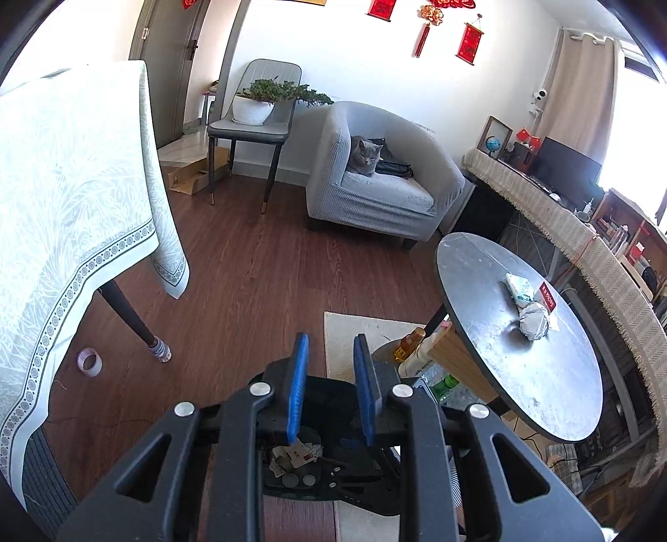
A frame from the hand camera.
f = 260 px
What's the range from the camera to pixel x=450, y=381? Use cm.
42.7 centimeters
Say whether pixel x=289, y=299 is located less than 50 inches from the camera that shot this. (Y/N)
Y
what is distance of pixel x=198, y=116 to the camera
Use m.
2.365 meters
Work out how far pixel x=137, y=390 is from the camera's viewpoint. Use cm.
50.8 centimeters
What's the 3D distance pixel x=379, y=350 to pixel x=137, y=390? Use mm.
714 millimeters
